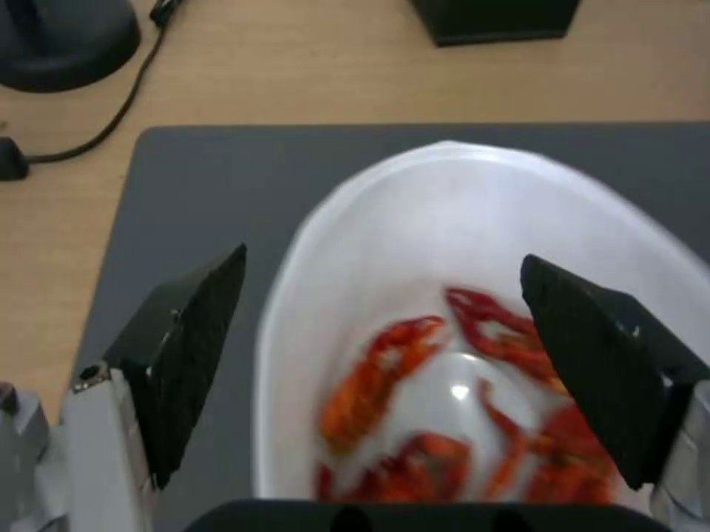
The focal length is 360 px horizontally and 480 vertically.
From the viewpoint of this photo, the spot at pixel (x=441, y=215) is 9 inches away.
The distance between the lens and the spot at pixel (x=513, y=74) is 19 inches.
The depth of the spot at pixel (x=419, y=199) is 9 inches.
Between the spot at pixel (x=688, y=319) and the spot at pixel (x=42, y=507), the nearer to the camera turns out to be the spot at pixel (x=42, y=507).
The distance from the camera to the spot at pixel (x=658, y=408) is 3 inches.
The spot at pixel (x=556, y=400) sits 9 inches from the camera.
